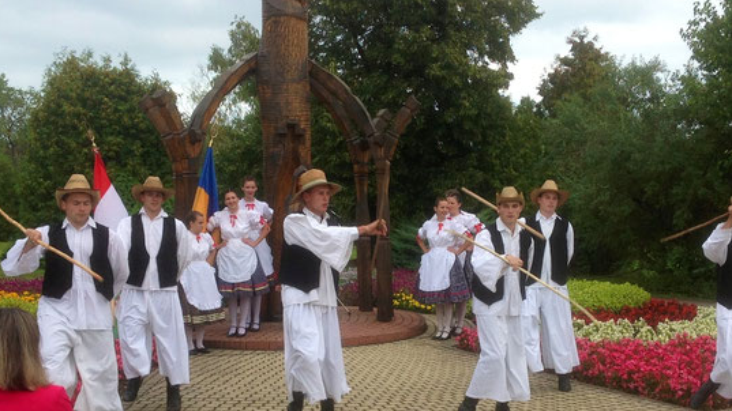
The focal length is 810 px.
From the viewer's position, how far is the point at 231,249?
10.4 meters

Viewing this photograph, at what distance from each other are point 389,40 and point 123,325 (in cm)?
1653

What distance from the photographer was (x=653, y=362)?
7831mm

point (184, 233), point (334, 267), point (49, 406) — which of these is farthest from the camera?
point (184, 233)

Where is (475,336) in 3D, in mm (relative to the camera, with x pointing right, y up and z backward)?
(1353, -1632, -10057)

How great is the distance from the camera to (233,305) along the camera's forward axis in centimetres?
1044

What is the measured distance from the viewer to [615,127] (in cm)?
2126

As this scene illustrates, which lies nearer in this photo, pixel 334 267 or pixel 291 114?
pixel 334 267

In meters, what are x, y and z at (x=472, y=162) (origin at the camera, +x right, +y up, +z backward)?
(2.97, 1.20, -22.61)

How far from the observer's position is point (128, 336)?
716 centimetres

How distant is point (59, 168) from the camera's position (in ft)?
92.0

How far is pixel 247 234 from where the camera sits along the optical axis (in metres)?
10.5

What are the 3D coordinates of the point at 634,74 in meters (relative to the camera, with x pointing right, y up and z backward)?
(12.10, 5.93, -36.34)

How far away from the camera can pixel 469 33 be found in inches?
870

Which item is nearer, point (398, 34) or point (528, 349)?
point (528, 349)

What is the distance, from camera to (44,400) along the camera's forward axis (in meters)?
3.04

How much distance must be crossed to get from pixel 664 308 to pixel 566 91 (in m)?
31.8

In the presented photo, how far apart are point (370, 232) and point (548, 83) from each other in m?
39.8

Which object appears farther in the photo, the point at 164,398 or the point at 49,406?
the point at 164,398

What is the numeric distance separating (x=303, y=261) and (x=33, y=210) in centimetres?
2556

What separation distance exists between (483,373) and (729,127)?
42.1ft

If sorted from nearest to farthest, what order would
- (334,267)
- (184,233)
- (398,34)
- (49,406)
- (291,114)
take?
(49,406) < (334,267) < (184,233) < (291,114) < (398,34)

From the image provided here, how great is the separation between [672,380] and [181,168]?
19.8 feet
